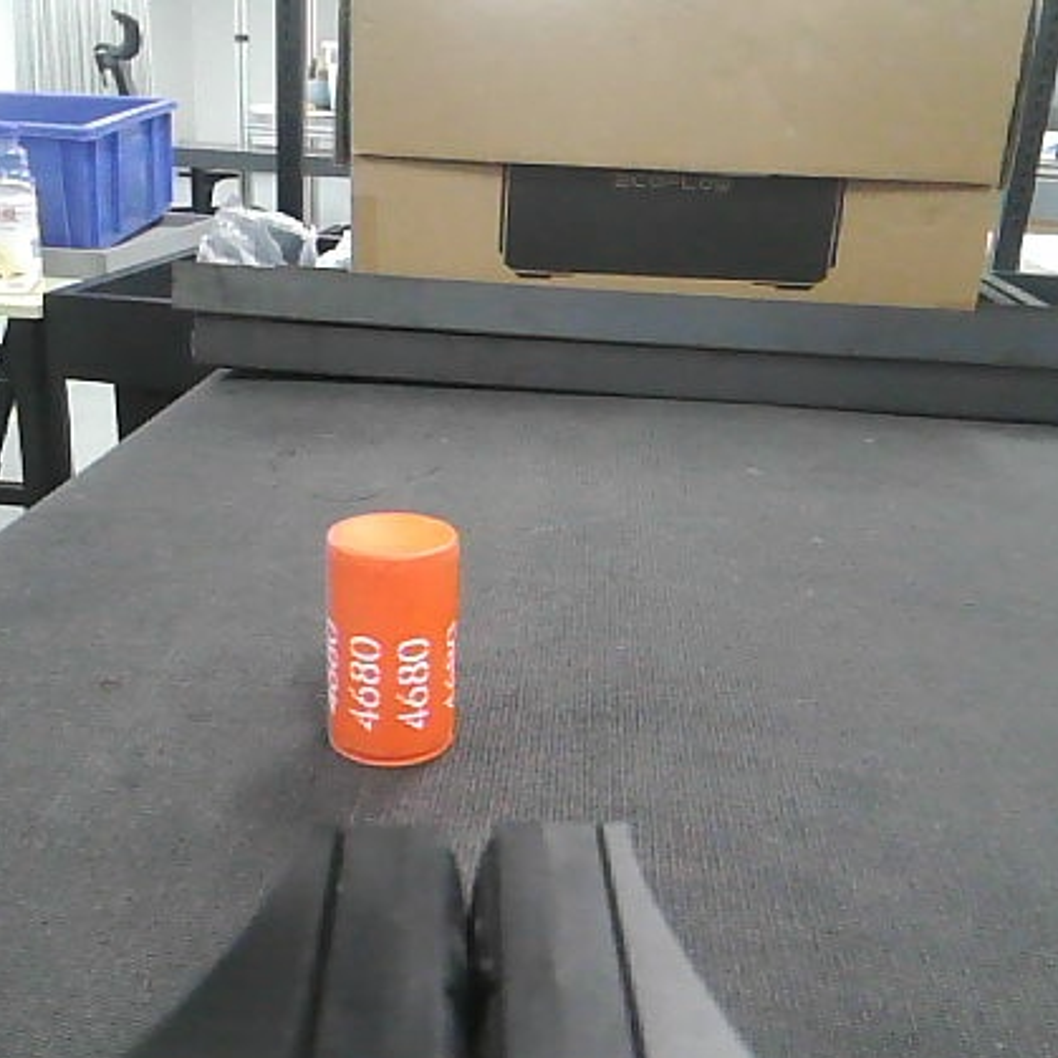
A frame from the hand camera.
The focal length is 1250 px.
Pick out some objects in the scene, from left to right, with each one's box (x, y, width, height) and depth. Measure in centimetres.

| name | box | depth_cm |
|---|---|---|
| orange cylinder | [326, 513, 134, 255] | 41.4 |
| cardboard box | [351, 0, 682, 187] | 85.8 |
| cardboard box | [354, 157, 646, 151] | 89.9 |

